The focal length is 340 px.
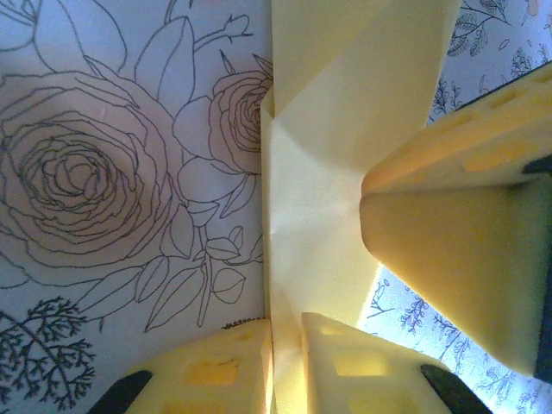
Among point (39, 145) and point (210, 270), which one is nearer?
point (39, 145)

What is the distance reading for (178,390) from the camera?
59mm

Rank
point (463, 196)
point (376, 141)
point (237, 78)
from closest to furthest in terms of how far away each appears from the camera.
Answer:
1. point (463, 196)
2. point (237, 78)
3. point (376, 141)

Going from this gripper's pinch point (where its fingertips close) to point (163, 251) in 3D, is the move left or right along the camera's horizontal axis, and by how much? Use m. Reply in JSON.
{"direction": "left", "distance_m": 0.028}

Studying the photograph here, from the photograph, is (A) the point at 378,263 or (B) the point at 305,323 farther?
(A) the point at 378,263

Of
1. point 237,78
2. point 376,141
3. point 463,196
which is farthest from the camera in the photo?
point 376,141

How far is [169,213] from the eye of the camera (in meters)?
0.076

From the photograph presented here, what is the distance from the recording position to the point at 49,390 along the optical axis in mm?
66

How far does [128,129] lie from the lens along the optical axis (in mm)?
69

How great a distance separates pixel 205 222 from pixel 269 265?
22 millimetres

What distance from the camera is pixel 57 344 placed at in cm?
6.6

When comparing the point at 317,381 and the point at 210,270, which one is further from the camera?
the point at 210,270

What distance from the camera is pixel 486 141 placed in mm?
62

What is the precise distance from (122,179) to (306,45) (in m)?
0.059

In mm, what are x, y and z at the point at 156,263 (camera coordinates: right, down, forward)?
(-27, 13, 75)

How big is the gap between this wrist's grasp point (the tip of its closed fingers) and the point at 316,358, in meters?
0.027

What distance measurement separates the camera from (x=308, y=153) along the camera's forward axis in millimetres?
93

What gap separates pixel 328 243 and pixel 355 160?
27mm

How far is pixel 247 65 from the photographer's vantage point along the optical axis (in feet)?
0.273

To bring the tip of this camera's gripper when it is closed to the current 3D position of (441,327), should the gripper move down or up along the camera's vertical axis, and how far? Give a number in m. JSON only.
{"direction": "down", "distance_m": 0.018}

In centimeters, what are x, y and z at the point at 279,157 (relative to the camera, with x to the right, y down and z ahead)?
(0.0, -1.3, 8.9)

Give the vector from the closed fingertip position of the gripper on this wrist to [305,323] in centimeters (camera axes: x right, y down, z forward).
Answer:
(0.5, -0.5, -0.9)

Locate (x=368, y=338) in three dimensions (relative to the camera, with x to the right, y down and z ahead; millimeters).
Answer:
(20, 29, 75)

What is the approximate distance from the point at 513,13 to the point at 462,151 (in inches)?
5.69

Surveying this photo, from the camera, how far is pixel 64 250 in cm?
6.5

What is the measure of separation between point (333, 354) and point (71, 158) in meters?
0.065

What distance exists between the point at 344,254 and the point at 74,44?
0.086 meters
